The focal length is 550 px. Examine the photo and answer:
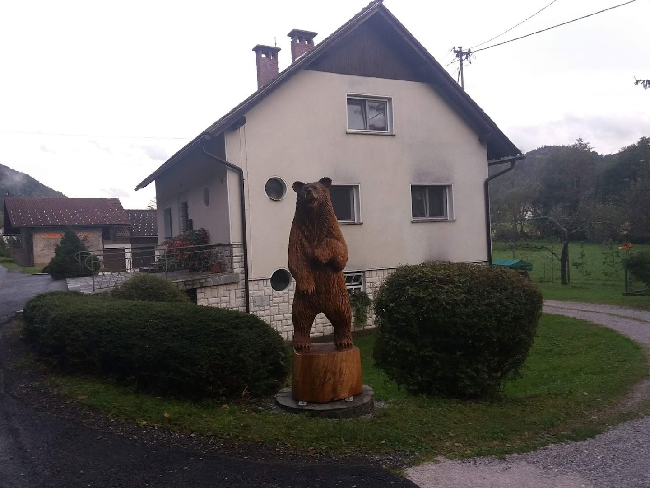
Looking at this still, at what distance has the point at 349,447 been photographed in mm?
5020

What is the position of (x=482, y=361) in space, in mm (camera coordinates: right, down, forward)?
(2015, 1506, 6988)

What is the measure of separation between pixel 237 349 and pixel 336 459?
188 cm

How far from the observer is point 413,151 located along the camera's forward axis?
16062 mm

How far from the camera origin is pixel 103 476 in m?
4.41

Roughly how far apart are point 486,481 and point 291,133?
1116cm

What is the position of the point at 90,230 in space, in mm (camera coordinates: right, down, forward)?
(-16343, -961, 38094)

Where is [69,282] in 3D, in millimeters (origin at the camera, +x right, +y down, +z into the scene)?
(-8430, 1257, 17984)

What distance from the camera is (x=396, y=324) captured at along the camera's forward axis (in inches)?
280

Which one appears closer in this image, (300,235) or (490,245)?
(300,235)

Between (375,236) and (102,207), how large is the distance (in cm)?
3132

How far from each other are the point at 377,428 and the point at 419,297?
2003 millimetres

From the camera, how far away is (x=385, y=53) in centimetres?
1571

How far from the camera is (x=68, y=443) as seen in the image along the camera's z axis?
5.05 metres

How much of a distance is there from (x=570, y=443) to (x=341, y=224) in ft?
33.1

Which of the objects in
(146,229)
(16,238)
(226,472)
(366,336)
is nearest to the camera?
(226,472)

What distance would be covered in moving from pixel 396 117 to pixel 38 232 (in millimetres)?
30825

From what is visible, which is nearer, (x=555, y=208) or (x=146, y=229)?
(x=555, y=208)

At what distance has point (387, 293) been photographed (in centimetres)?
732

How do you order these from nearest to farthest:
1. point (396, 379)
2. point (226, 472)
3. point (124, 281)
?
point (226, 472) < point (396, 379) < point (124, 281)

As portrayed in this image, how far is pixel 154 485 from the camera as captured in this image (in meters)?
4.29

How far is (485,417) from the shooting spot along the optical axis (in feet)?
19.8
